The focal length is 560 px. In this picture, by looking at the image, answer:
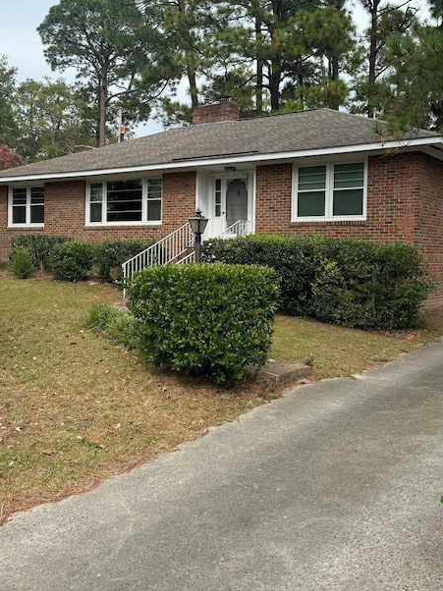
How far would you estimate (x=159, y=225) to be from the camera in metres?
15.5

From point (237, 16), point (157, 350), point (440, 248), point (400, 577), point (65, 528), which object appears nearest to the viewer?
point (400, 577)

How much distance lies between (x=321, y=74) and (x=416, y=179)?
718 inches

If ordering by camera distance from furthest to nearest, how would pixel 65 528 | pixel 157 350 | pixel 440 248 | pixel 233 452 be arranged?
pixel 440 248
pixel 157 350
pixel 233 452
pixel 65 528

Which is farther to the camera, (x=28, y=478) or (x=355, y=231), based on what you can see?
(x=355, y=231)

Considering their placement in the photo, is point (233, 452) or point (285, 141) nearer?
point (233, 452)

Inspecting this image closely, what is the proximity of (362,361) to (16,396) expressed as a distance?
4.68 m

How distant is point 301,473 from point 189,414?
1578 mm

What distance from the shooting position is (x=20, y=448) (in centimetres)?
449

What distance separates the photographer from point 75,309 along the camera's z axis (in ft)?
33.9

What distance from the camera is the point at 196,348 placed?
605 cm

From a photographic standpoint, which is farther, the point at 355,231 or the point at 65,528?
the point at 355,231

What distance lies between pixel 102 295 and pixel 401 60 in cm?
786

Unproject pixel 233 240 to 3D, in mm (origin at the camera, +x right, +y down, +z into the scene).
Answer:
(251, -1184, 11909)

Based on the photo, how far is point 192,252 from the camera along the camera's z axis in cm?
1390

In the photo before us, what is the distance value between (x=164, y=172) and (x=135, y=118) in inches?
916

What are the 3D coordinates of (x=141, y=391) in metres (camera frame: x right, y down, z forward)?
(-0.84, 1.01, 6.03)

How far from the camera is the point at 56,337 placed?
26.6 feet

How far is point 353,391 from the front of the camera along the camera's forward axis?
21.6 feet

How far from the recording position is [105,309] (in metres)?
8.92

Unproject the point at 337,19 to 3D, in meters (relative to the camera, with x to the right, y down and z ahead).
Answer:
(5.24, -12.48, 24.67)

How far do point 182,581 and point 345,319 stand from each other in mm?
7830

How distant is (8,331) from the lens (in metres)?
8.37
